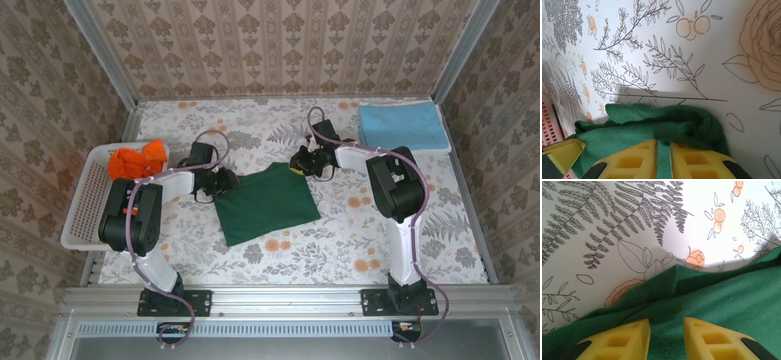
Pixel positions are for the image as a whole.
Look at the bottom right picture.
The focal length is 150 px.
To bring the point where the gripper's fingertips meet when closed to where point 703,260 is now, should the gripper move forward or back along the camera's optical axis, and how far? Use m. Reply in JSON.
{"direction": "forward", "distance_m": 0.025}

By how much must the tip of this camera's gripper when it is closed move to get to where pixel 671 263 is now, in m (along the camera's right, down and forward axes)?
(0.005, -0.039, 0.010)

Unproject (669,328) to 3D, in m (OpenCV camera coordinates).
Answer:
(0.005, 0.039, 0.097)

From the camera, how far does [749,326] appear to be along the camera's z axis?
138 mm

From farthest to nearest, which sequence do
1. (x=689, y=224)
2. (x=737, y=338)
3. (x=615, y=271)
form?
(x=689, y=224), (x=615, y=271), (x=737, y=338)

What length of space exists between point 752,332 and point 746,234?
0.097m

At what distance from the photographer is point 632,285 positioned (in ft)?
0.302

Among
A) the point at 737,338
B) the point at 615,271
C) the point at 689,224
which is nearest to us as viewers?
the point at 737,338

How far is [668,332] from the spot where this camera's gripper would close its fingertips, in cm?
0.9

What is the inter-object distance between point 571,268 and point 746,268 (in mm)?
149

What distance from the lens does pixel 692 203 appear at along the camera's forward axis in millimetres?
105

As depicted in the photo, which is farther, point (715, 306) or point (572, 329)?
point (715, 306)

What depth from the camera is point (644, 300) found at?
0.088 meters

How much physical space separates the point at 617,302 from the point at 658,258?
1.50 inches

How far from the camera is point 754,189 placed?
0.450 ft

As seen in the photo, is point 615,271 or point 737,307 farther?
point 737,307

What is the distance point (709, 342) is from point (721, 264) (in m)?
0.078

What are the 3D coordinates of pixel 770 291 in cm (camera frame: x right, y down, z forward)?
(11.0, 2.1, 14.7)

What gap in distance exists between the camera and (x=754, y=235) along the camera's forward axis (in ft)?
0.488

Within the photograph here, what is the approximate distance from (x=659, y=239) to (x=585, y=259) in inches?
1.80

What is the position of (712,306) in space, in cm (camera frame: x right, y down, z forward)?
(3.7, 2.7, 11.0)

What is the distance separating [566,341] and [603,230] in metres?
0.059

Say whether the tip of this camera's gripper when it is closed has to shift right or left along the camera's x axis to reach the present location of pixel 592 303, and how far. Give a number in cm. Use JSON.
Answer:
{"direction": "left", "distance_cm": 4.2}

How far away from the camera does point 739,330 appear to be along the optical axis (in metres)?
0.132

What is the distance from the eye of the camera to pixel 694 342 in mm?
63

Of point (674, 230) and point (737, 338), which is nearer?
point (737, 338)

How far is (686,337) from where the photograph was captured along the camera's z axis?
0.080 m
